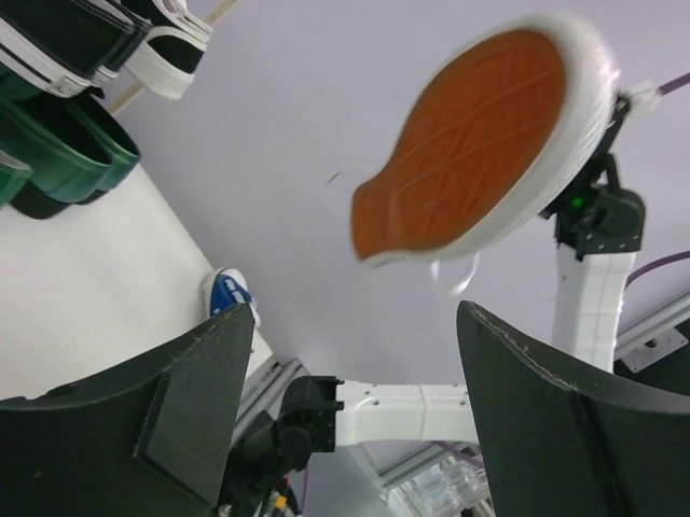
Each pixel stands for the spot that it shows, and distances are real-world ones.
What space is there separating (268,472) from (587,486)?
1.630 feet

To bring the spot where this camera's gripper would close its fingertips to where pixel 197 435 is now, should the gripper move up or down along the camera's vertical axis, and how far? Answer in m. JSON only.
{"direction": "down", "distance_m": 0.023}

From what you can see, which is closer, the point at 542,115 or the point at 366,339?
the point at 542,115

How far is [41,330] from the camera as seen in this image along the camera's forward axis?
40.5 centimetres

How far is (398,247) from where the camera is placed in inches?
10.84

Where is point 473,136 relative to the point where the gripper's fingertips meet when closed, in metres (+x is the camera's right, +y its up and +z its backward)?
(0.067, 0.086, -0.080)

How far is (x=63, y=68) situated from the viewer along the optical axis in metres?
0.291

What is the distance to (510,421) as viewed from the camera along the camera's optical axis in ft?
0.317

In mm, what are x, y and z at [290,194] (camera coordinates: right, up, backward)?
(-112, 122, -791)

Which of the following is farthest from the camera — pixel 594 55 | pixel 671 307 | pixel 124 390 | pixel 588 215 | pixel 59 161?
pixel 671 307

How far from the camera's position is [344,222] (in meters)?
0.783

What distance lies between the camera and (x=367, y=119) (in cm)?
75.2

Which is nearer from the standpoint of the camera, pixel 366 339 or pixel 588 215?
pixel 588 215

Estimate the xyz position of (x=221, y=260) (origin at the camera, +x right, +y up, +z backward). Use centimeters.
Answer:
(-25.3, -0.2, -82.5)

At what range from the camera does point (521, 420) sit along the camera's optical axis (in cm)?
9.0

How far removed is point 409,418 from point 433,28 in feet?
2.051

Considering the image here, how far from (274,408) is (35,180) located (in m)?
0.452

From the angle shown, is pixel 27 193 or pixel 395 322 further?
pixel 395 322

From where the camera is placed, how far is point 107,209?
0.610 m

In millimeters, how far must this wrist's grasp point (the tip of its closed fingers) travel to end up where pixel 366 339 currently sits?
677

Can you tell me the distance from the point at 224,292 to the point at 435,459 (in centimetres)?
50.3

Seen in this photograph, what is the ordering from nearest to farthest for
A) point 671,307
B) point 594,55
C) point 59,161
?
point 594,55 → point 59,161 → point 671,307

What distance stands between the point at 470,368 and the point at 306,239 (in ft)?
2.242

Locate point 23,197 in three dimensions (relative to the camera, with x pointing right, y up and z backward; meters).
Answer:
(-0.363, 0.068, -0.461)

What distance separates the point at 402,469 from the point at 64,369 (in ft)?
2.079

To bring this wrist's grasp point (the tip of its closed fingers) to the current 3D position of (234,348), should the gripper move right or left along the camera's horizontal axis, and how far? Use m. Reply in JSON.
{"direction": "left", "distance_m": 0.036}

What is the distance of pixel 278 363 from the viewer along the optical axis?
0.814 m
